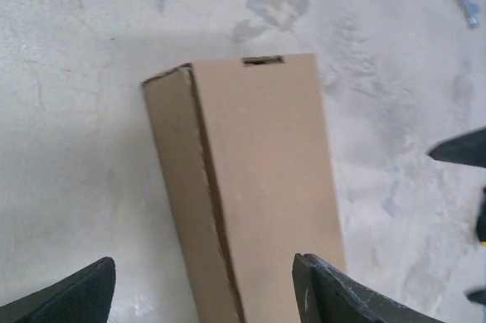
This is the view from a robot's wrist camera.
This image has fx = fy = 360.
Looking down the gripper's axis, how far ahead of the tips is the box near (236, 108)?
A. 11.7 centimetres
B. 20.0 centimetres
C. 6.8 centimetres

C

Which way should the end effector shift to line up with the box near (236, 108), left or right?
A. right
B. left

A

